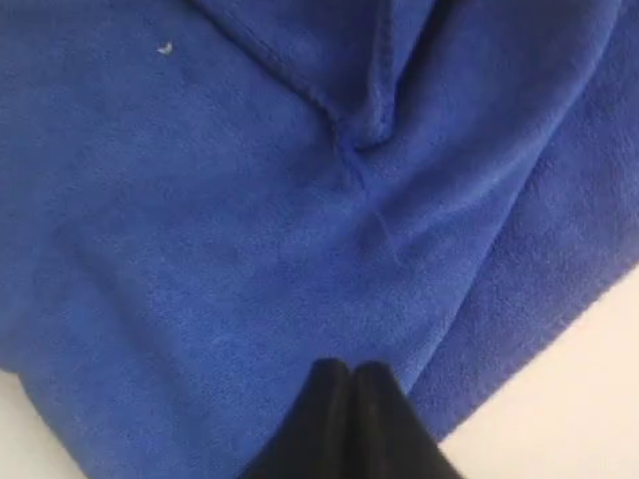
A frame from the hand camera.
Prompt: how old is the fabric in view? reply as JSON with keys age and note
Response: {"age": null, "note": "can't tell the fabric's age from a photo"}

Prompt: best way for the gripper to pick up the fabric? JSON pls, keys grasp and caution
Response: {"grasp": "pinch a raised fold or a free edge, then lift slowly", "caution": "don't press the fingertips hard into the surface underneath"}

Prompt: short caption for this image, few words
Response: Rumpled blue cloth on a pale surface

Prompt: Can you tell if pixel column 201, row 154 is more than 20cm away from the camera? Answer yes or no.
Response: Yes.

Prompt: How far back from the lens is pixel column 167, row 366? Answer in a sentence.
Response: It's about 25.2cm away.

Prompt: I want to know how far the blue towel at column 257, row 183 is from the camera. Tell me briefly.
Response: Roughly 24.8cm.

